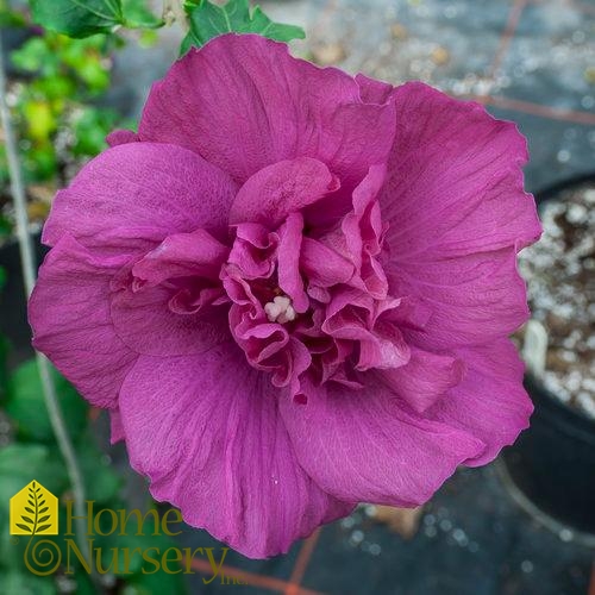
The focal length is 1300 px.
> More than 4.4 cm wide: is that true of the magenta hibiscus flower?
Yep
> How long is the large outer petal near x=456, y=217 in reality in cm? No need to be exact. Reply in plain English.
The longest measurement of the large outer petal near x=456, y=217 is around 5 cm.
